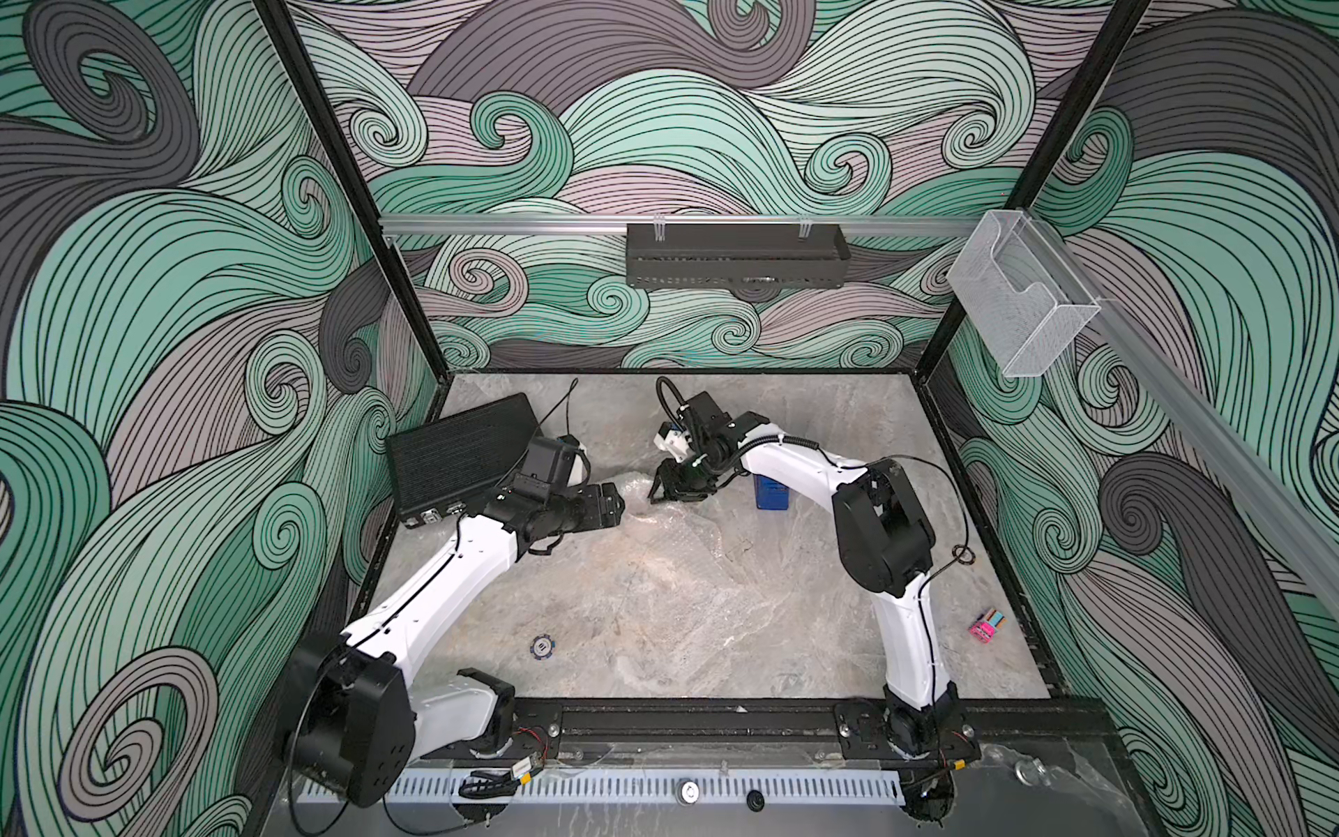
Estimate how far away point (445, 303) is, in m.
1.15
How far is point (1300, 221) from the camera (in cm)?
53.8
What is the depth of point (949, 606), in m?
0.87
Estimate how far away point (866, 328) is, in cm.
119.2
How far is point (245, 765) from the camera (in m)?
0.69
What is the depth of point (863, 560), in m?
0.56
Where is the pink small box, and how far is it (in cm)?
(982, 629), 82.3 cm
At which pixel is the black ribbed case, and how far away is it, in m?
(441, 469), 0.984 m
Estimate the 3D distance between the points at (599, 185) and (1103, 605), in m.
1.08
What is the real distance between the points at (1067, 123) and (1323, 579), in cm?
71.3
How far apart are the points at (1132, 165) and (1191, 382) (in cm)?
32.9
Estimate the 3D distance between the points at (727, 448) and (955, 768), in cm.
55.0
